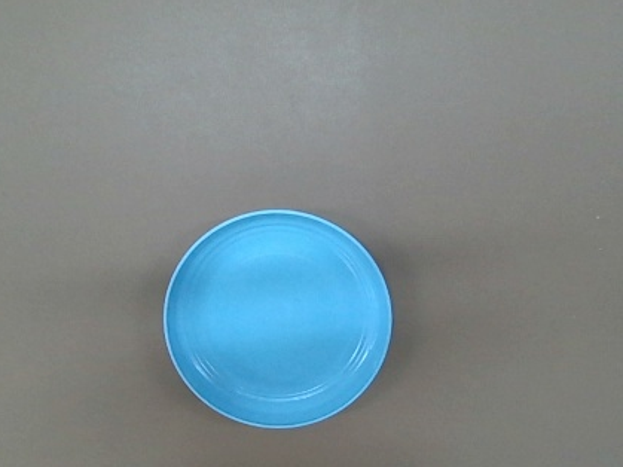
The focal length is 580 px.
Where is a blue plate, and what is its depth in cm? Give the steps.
Pixel: (277, 308)
Edge pixels: (165, 319), (391, 319)
Apparent span = 391 - 165 = 226 px
Real span: about 19.6 cm
Distance = focal length * real span / apparent span = 580 * 19.6 / 226 = 50.3 cm
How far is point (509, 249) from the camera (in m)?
0.504
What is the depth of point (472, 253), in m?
0.506
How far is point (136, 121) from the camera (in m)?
0.485
